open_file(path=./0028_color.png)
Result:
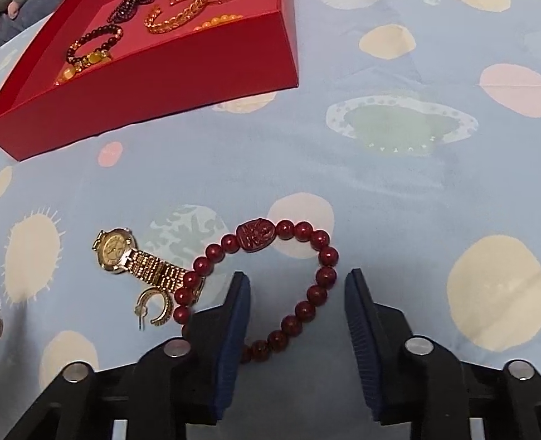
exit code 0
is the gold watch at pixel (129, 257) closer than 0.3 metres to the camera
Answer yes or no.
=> yes
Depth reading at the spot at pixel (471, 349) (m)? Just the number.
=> 0.105
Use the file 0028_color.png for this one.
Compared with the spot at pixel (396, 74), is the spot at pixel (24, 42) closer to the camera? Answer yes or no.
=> no
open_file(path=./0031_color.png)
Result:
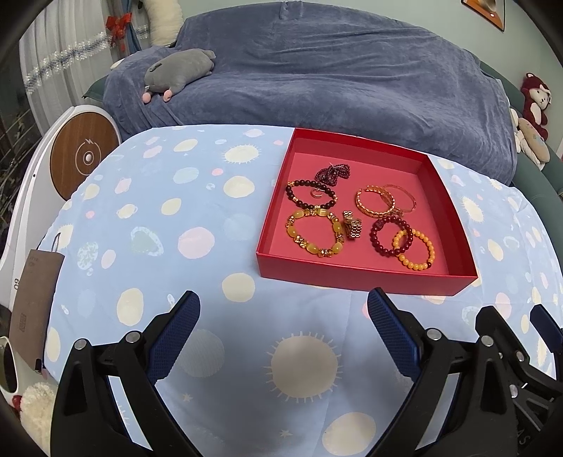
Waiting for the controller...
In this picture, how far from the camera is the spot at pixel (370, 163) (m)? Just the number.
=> 0.345
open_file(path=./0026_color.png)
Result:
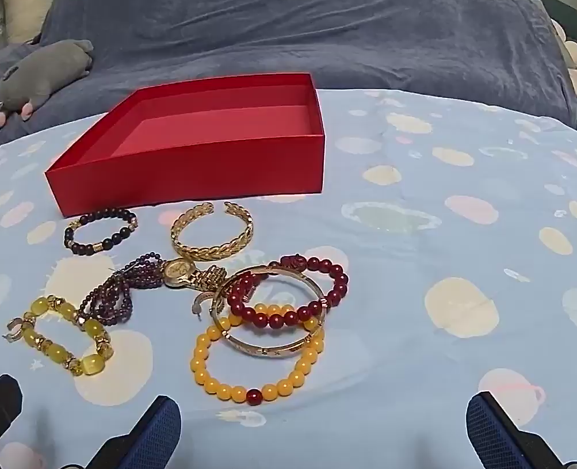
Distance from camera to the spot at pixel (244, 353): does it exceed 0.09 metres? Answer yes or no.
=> yes
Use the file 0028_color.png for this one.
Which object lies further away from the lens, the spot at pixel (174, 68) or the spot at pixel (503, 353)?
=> spot at pixel (174, 68)
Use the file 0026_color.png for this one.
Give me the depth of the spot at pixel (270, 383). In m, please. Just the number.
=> 0.156
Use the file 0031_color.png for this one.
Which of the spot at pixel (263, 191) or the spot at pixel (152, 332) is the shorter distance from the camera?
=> spot at pixel (152, 332)
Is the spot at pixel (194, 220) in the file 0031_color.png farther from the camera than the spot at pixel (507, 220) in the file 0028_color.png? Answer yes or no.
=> yes
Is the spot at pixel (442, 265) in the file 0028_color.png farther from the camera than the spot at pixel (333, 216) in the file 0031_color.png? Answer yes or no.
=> no
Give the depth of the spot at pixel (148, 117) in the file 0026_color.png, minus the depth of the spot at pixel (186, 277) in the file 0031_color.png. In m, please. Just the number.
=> 0.250
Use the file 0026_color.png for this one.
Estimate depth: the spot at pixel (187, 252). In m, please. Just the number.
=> 0.229
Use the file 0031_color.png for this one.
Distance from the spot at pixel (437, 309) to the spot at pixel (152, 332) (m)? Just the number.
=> 0.266
